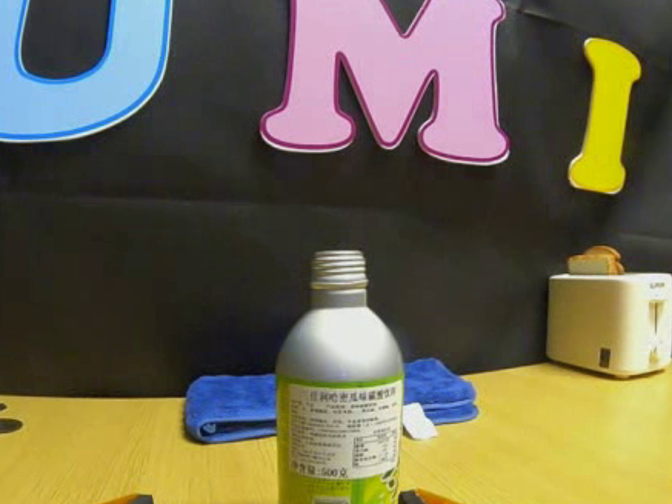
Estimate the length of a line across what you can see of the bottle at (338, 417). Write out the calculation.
True size ≈ 5.8 cm
Edge pixels: (277, 417), (402, 417)
Apparent size = 402 - 277 = 125 px
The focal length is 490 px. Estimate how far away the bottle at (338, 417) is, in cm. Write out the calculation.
Distance = focal length × true size / apparent size = 490 × 5.8 / 125 = 22.7 cm
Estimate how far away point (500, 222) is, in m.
0.65
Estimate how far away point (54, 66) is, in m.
0.47
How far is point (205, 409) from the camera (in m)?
0.49
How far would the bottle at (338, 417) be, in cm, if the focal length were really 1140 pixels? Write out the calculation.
Distance = focal length × true size / apparent size = 1140 × 5.8 / 125 = 52.9 cm
